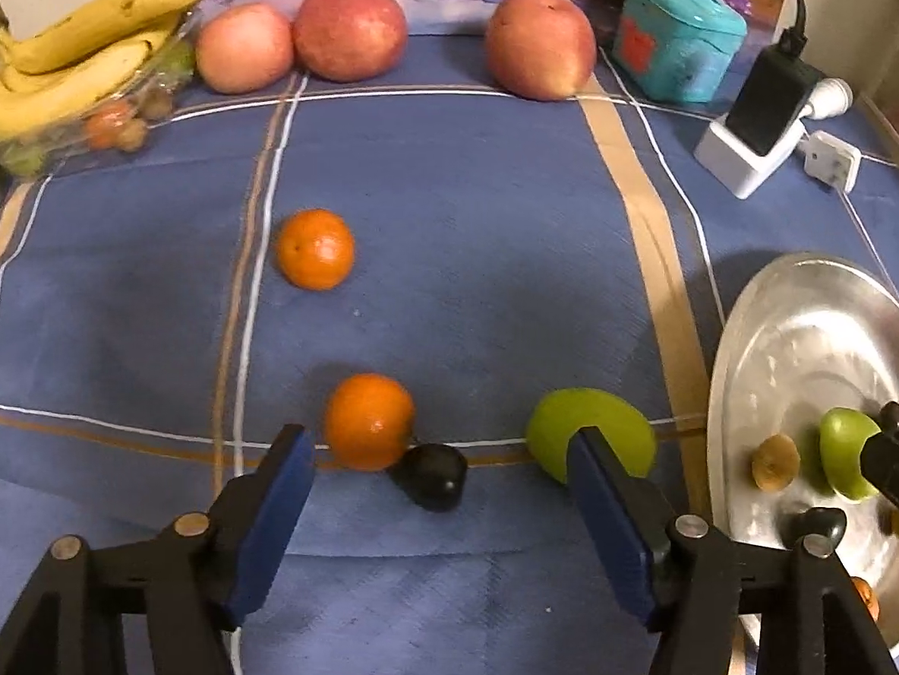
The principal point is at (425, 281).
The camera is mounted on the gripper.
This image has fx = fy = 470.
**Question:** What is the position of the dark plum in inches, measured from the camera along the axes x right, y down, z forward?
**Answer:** (0.0, 2.4, 6.2)

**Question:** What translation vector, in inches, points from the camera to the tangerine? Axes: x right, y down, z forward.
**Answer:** (-0.9, 1.6, 6.2)

